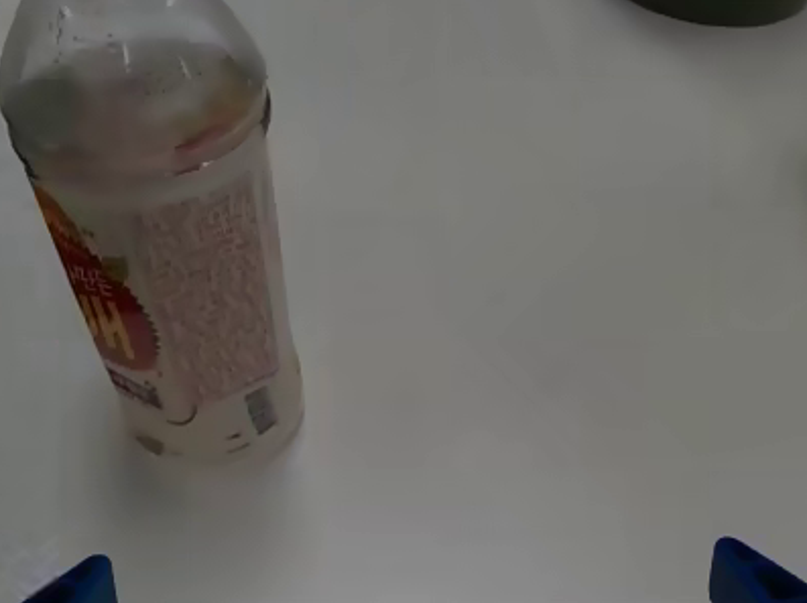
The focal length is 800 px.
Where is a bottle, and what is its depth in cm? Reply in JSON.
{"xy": [141, 124], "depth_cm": 18.3}
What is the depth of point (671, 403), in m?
0.33
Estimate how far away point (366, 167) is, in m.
0.42
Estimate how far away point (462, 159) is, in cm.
42.8
